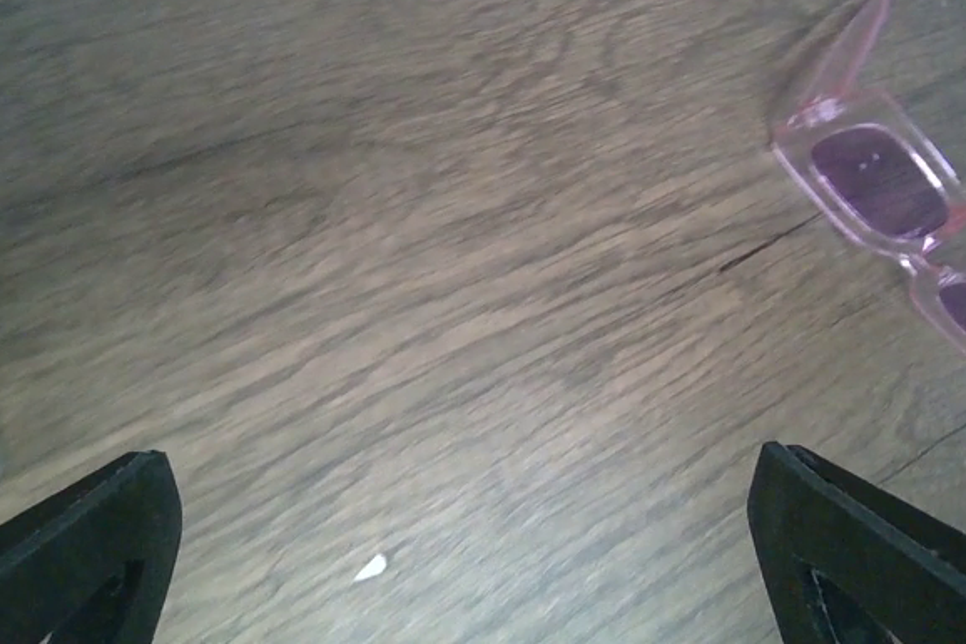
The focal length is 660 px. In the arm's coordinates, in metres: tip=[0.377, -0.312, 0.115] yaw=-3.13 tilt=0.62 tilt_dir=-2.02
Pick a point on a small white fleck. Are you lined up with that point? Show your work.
Small white fleck: at (378, 564)
Where the gripper would land if it went straight down: (360, 404)
Offset right in the picture ≈ 0.005 m
Offset up in the picture ≈ -0.047 m
Picture right, in the arm's axes = (cos(yaw), sin(yaw)) = (cos(-3.13), sin(-3.13)) = (-1.000, -0.012)
Picture up, in the arm's axes = (-sin(yaw), cos(yaw)) = (0.012, -1.000)
Move = offset right × picture right + offset up × picture up = 0.005 × (-1.000, -0.012) + (-0.047) × (0.012, -1.000) = (-0.006, 0.047) m
Target = tip + move = (0.377, -0.312) + (-0.006, 0.047) = (0.371, -0.265) m
Distance to move = √((-0.006)² + 0.047²) = 0.047 m
Lined up (within 0.02 m)? 0.047 ≥ 0.02, so no
